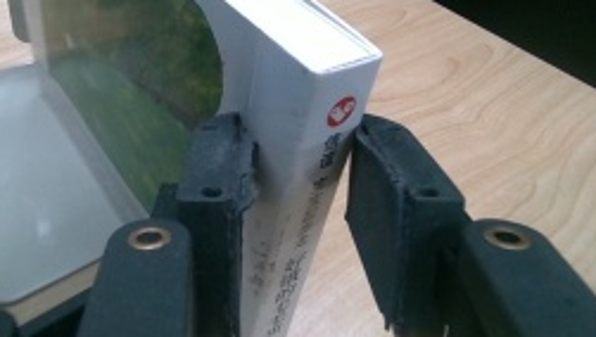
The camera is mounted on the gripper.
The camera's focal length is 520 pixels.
- the spot at pixel (105, 233) depth from viewpoint (cm): 20
- farther from viewpoint the spot at pixel (328, 131) vs the spot at pixel (587, 134): spot at pixel (587, 134)
- the spot at pixel (319, 319) depth value (cm): 20
- farther one between the spot at pixel (20, 17) and the spot at pixel (416, 96): spot at pixel (416, 96)
- depth reading for the spot at pixel (392, 36) (cm): 36
- straight-line distance the spot at pixel (416, 96) to the spot at pixel (20, 17) (cm): 22
